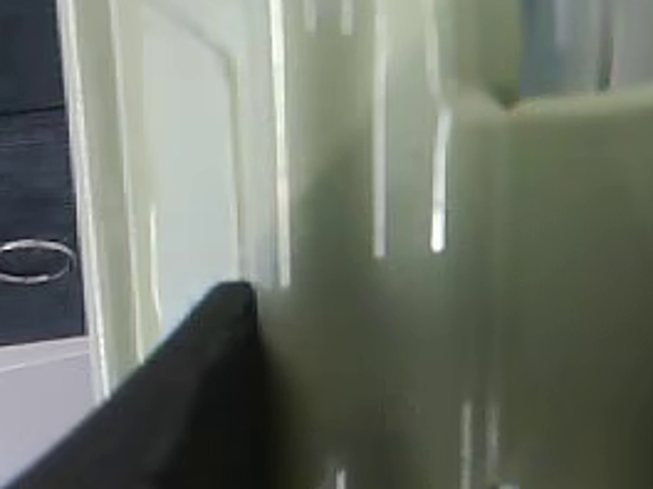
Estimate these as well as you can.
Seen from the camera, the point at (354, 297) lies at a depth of 3.9 inches.
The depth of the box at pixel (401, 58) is 3.5 inches.
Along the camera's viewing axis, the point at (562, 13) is 3.6 inches out.
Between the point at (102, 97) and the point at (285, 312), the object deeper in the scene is the point at (102, 97).
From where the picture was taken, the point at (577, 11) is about 3.7 inches away.
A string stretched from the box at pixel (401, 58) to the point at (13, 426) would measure 61.5 inches.
